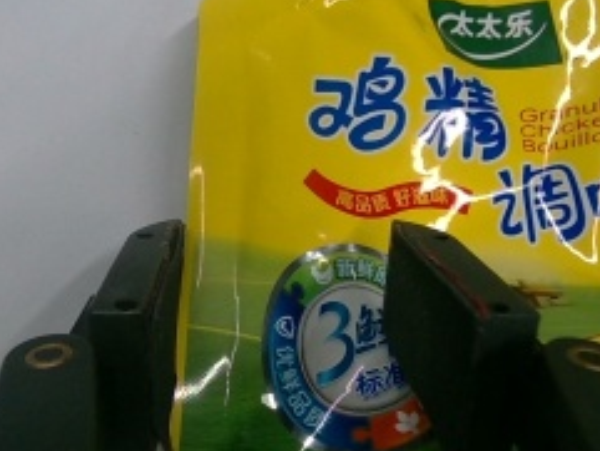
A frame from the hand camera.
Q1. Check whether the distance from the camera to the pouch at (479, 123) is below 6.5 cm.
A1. No

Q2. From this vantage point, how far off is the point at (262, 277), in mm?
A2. 99

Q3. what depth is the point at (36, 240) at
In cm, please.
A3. 11

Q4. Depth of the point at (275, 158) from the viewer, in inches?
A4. 4

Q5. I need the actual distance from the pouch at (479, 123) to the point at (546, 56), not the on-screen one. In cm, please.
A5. 3

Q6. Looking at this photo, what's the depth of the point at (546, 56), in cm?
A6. 14

